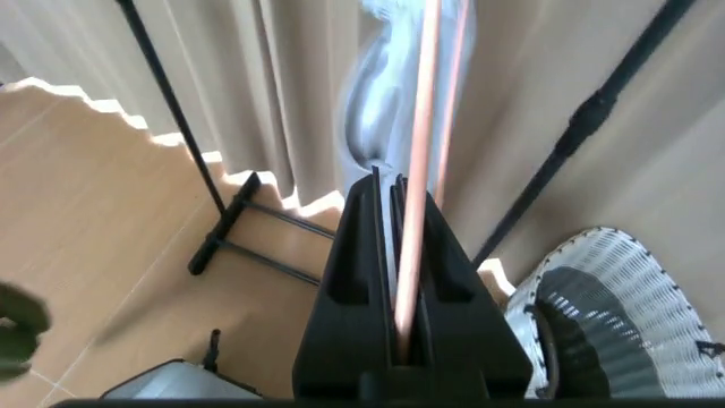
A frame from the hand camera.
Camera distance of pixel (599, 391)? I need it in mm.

864 mm.

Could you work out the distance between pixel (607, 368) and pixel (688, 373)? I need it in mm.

203 mm.

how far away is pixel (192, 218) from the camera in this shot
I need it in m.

1.219 m.

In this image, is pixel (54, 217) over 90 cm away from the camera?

Yes.

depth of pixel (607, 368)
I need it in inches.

34.1 in.

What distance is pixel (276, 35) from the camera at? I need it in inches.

28.4 in.

